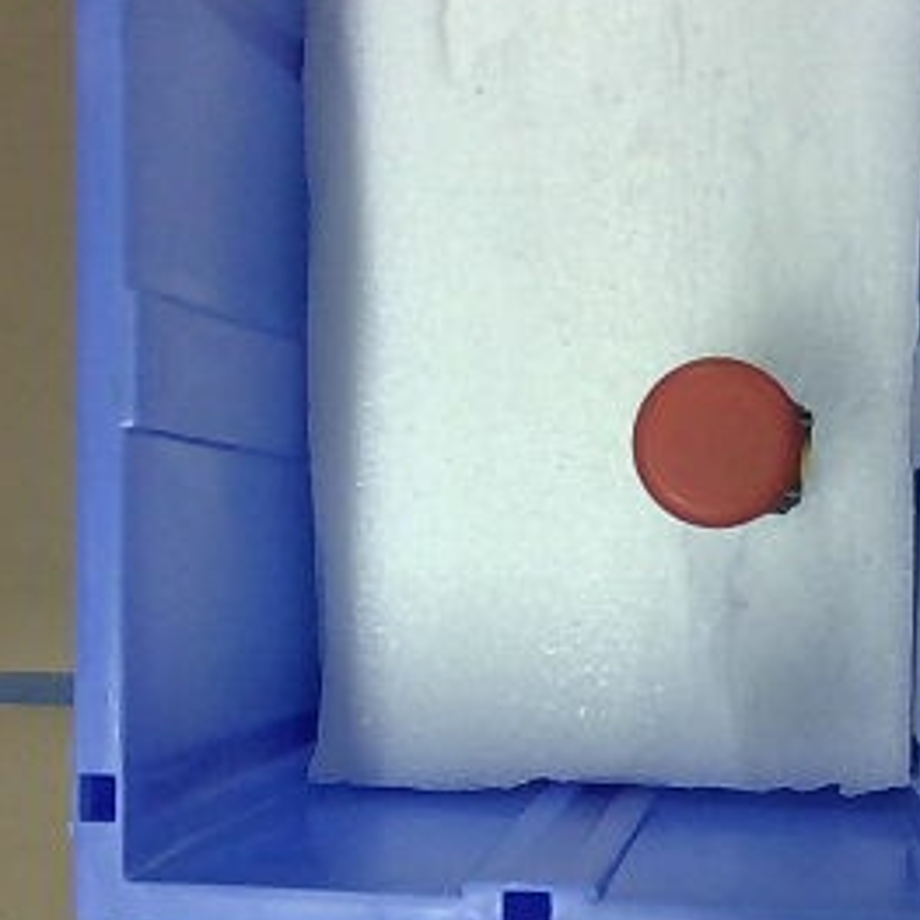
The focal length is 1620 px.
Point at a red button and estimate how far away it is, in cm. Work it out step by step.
Location: (718, 425)
Edge pixels: (634, 442), (806, 442)
Span in pixels = 806 − 634 = 172 px
Actual span ≈ 3.8 cm
Depth = focal length × actual span ÷ span in pixels = 1620 × 3.8 ÷ 172 = 35.8 cm
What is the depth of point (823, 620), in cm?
44.0
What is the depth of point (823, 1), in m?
0.432
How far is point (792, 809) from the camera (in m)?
0.440
